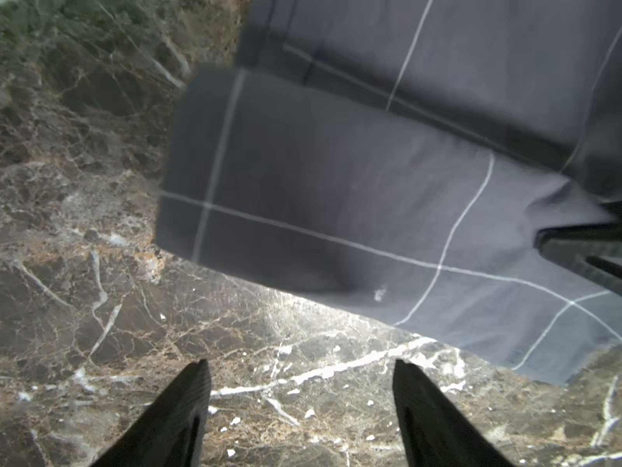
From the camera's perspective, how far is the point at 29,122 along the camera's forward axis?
0.417 ft

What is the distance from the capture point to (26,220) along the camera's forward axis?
0.464ft

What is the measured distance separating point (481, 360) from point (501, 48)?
0.588ft

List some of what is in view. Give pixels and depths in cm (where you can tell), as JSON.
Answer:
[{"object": "part-rolled pillowcase", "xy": [341, 202]}, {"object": "table", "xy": [58, 283], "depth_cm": 15.3}]

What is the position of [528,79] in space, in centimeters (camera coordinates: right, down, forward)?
(10.0, -6.6, 12.0)

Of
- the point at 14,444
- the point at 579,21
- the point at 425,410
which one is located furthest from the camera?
the point at 14,444

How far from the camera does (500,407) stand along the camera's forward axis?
203 millimetres

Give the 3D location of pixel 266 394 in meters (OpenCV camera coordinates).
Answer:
(-0.032, 0.107, 0.188)

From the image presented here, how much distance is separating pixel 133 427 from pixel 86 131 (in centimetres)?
13.4

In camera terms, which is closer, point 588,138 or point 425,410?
point 425,410

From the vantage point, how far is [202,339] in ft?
0.560

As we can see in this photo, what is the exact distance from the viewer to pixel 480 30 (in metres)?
0.113

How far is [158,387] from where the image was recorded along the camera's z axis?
0.180 meters

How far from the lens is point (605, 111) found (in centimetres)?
12.4

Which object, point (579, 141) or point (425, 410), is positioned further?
point (579, 141)

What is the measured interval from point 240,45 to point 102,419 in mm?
247

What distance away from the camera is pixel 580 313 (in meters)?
0.155
